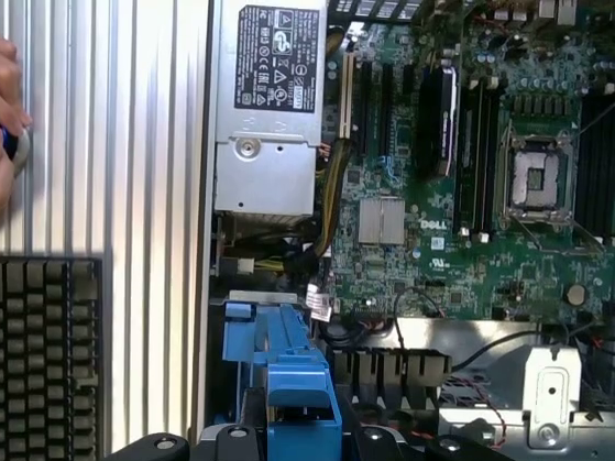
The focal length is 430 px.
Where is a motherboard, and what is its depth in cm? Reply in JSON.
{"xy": [479, 193], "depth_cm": 41.6}
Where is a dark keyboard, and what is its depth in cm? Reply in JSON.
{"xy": [34, 316], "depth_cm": 40.4}
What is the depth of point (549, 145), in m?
0.428
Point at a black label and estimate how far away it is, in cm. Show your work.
Location: (276, 55)
Endpoints: (236, 57), (315, 61)
Apparent span = √((315 − 236)² + (61 − 57)²) = 79 px
Actual span ≈ 5.0 cm
Depth = focal length × actual span / apparent span = 430 × 5.0 / 79 = 27.2 cm
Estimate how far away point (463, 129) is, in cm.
41.5
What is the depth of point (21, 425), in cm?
41.0
